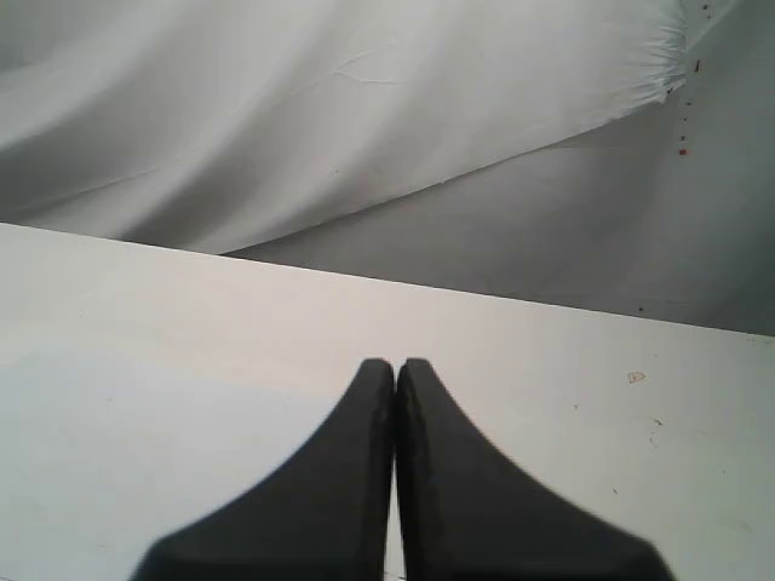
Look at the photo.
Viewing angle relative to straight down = 67°
